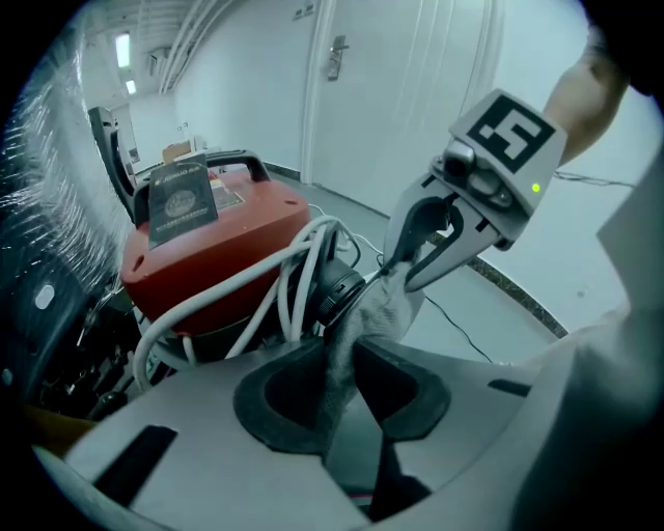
1. Check whether the spot at pixel (325, 137) lies at a greater depth than the spot at pixel (337, 294). Write 1 for yes and 0 for no.
1
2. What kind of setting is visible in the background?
It is an indoor space with white walls and a closed white door.
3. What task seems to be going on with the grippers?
Handling a grey cloth
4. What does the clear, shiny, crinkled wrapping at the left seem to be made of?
Plastic
